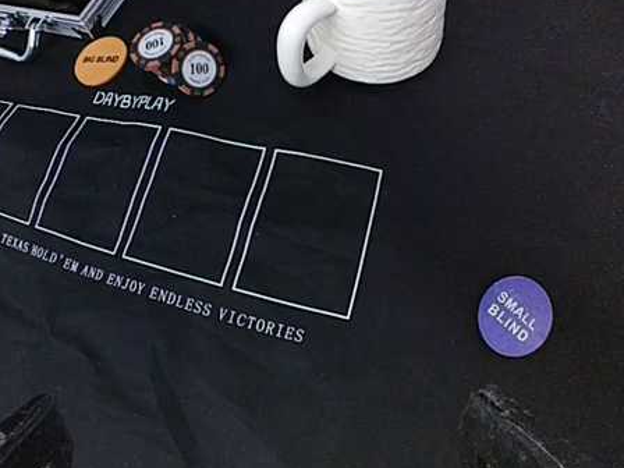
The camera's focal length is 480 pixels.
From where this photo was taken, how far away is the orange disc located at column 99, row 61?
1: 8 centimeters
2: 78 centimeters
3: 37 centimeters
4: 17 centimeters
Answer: 3: 37 centimeters
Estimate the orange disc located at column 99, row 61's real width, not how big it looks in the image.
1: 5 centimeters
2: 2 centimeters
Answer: 1: 5 centimeters
